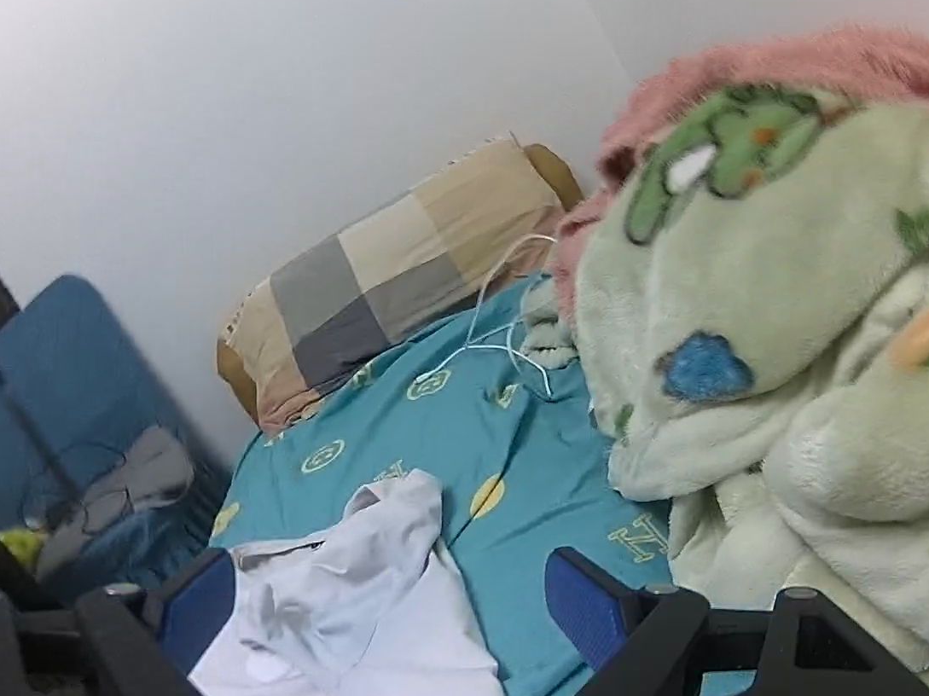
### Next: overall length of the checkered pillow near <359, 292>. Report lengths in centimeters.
70.7

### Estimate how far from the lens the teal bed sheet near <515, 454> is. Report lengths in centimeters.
65.5

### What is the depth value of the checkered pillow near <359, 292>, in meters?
1.151

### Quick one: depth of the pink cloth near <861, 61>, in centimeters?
32.0

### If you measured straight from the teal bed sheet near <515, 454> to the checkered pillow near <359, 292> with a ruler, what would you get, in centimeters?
59.2

